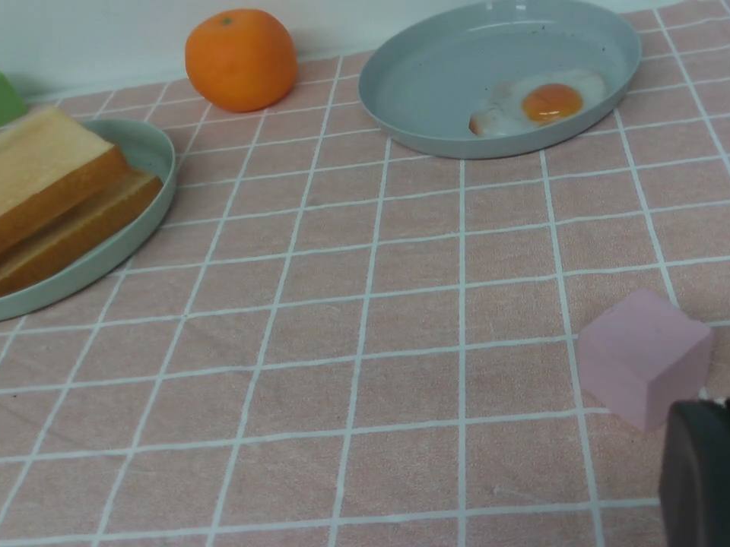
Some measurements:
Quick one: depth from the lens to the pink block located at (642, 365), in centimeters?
24.5
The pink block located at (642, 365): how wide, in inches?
1.9
